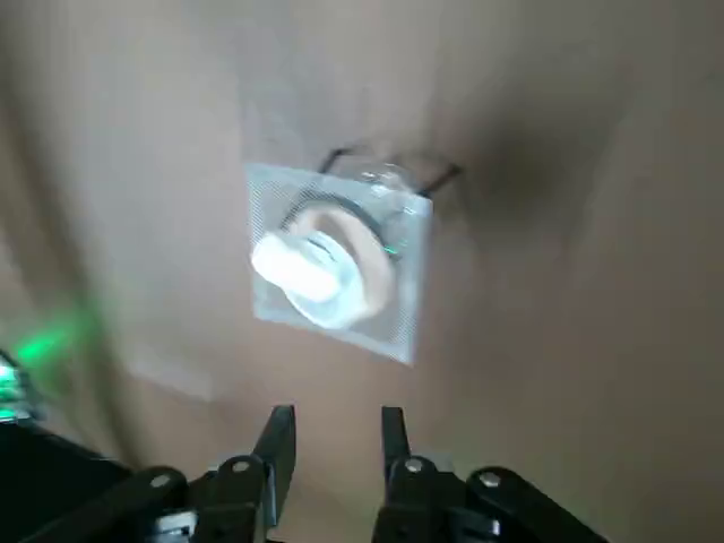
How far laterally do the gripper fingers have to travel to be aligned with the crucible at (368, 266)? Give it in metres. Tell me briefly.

0.011 m right, approximately.

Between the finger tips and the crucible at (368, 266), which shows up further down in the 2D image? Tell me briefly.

In the 2D image, the finger tips appear further down.

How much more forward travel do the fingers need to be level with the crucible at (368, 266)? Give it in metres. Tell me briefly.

Around 0.139 m forward.

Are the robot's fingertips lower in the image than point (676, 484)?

No.

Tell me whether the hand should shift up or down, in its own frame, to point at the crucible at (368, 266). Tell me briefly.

Move up.

